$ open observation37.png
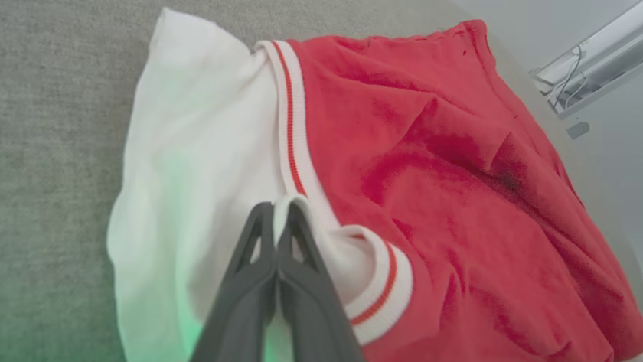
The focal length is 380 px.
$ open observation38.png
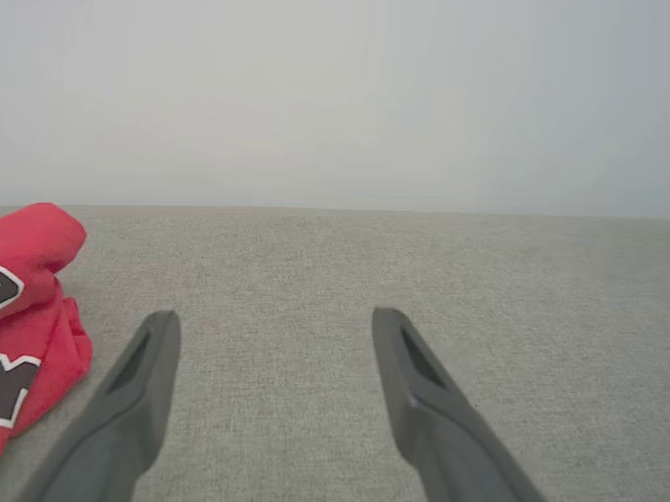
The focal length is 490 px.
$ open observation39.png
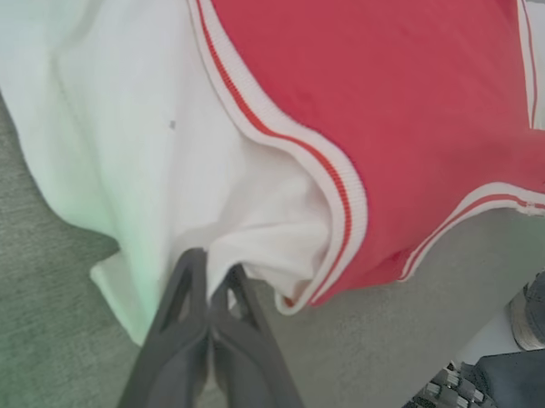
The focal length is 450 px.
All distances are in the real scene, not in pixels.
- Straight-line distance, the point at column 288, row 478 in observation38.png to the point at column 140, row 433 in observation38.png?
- 13.4 cm
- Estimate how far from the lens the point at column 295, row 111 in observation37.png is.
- 14.2 cm
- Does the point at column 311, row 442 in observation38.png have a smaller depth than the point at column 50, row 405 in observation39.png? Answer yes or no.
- no
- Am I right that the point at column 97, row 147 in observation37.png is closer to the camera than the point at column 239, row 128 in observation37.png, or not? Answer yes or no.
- yes
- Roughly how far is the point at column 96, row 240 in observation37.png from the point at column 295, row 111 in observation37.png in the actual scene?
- 8.2 cm
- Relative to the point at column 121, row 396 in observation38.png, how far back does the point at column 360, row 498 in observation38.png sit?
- 11.5 cm
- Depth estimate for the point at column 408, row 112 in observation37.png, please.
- 17.8 cm
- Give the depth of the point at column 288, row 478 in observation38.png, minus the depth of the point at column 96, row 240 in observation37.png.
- 10.9 cm
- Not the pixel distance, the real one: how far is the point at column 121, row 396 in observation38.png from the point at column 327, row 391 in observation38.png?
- 16.4 cm
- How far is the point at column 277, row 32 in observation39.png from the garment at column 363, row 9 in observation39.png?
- 6.7 cm
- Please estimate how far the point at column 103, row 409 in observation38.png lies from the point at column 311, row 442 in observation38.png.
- 14.8 cm
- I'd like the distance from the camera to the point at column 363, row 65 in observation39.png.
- 20.9 cm
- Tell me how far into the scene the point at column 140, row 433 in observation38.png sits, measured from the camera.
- 7.5 cm
